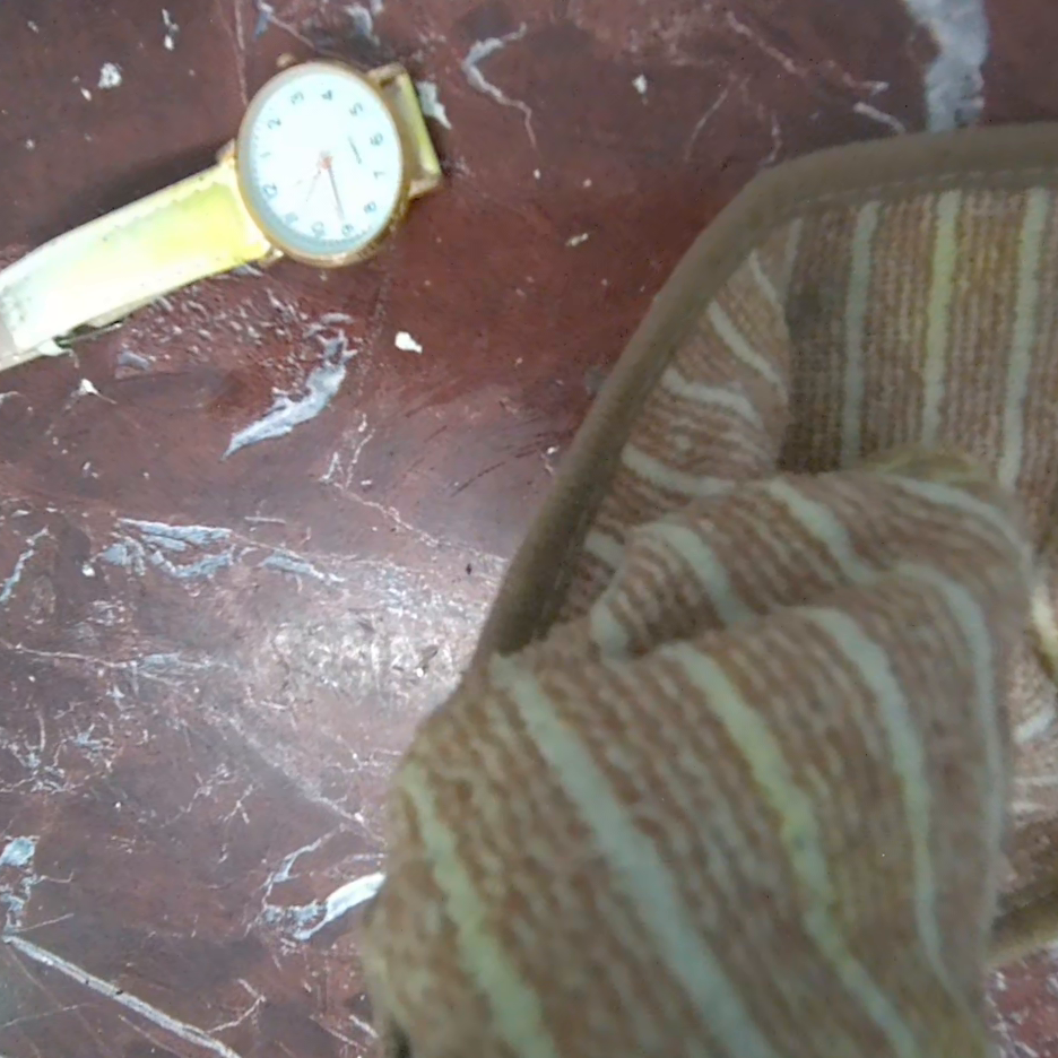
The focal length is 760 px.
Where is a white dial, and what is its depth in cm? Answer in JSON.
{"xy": [319, 133], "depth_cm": 13.2}
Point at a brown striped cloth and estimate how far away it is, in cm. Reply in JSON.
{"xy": [952, 350], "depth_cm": 13.7}
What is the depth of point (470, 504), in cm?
15.7
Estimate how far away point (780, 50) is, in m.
0.124
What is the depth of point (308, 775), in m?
0.185
